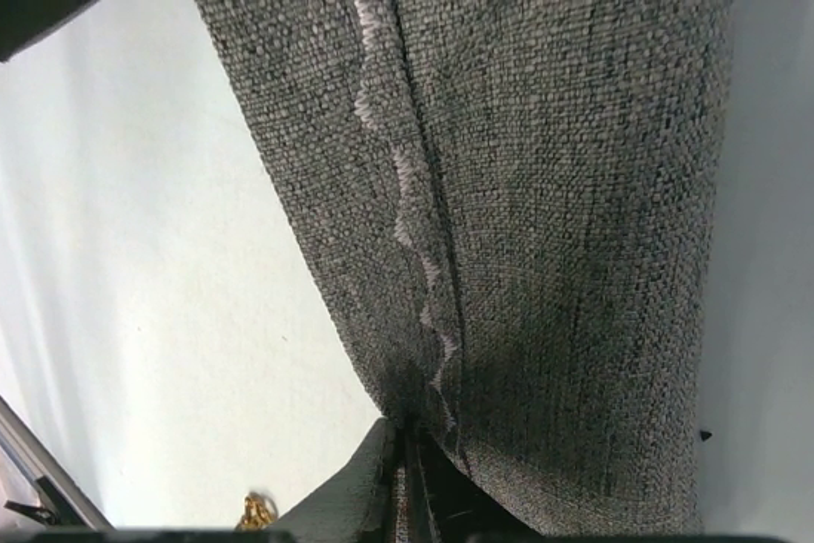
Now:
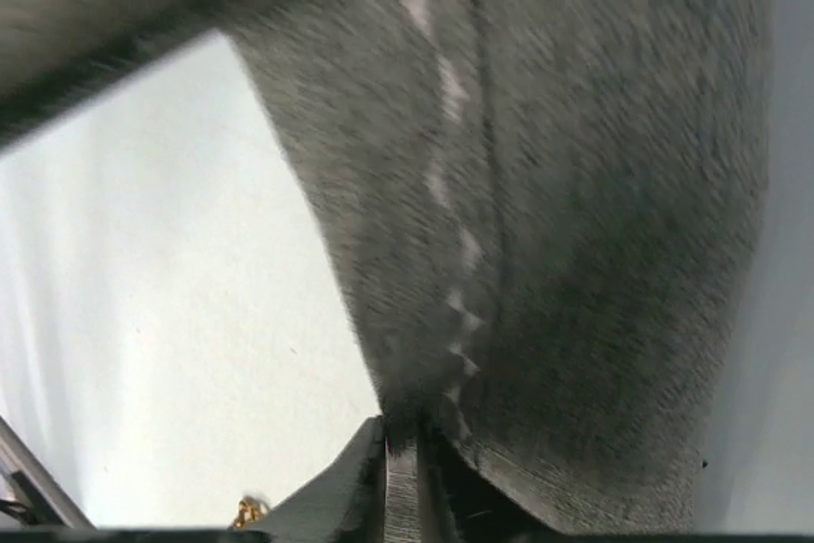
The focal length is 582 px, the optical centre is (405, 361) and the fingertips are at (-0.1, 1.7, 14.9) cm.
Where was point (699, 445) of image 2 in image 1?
[685, 417]
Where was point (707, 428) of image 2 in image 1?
[696, 400]
